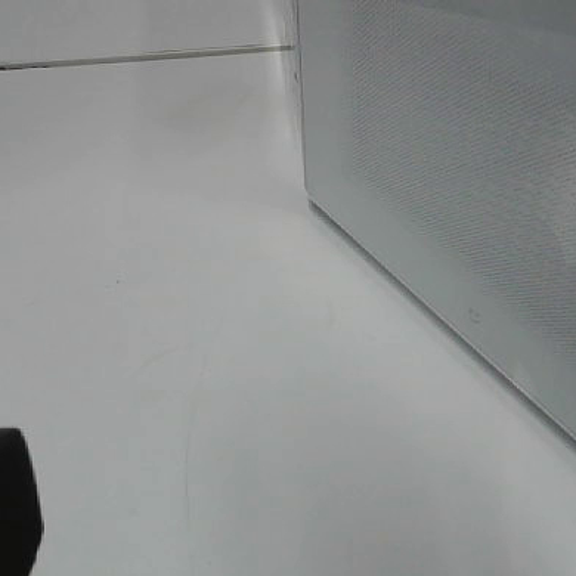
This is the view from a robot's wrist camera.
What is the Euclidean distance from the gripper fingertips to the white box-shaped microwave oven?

It measures 24.5 centimeters.

